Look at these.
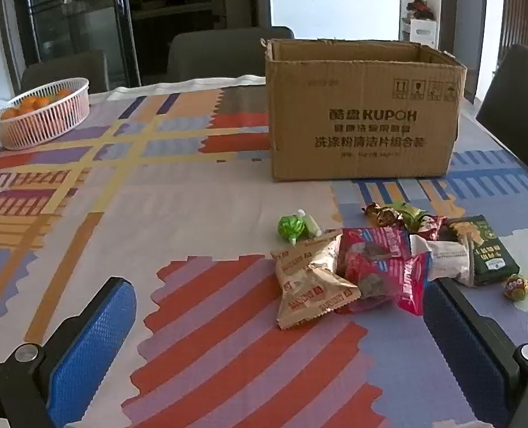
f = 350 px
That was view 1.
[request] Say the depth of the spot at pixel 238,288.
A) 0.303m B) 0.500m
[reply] A) 0.303m
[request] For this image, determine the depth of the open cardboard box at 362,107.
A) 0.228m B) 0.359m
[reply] B) 0.359m
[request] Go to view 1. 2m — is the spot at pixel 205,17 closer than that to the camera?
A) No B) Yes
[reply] A) No
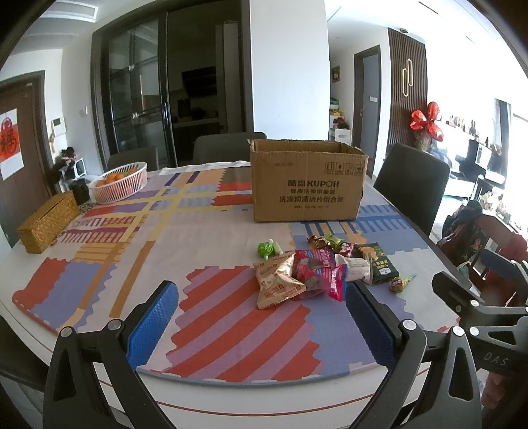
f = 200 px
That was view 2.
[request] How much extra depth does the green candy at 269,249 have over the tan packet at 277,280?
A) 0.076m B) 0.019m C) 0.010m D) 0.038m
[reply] A) 0.076m
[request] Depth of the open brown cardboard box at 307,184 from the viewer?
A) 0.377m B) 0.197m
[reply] A) 0.377m
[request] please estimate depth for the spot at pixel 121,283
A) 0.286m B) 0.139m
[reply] A) 0.286m
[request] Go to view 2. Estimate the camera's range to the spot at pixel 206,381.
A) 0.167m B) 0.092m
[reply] A) 0.167m
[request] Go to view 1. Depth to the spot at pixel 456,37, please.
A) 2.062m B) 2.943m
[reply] B) 2.943m
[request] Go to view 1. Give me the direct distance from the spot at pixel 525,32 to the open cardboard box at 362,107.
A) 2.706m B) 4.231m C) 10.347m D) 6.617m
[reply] A) 2.706m
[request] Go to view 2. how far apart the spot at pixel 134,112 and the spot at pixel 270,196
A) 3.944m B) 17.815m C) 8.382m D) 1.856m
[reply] D) 1.856m
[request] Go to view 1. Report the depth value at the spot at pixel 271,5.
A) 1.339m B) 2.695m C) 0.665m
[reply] A) 1.339m
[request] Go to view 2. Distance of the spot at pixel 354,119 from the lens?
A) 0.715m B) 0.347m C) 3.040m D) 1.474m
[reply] C) 3.040m
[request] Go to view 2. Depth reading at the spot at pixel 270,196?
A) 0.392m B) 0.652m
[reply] A) 0.392m
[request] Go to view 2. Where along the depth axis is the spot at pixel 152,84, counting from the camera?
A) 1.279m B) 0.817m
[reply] A) 1.279m
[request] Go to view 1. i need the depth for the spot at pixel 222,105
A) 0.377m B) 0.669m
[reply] B) 0.669m
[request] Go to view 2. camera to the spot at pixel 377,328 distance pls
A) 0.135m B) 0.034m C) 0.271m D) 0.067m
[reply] D) 0.067m
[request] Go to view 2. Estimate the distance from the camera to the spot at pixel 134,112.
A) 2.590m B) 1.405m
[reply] B) 1.405m
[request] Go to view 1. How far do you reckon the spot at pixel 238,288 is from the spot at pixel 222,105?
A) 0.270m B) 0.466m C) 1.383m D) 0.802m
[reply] B) 0.466m
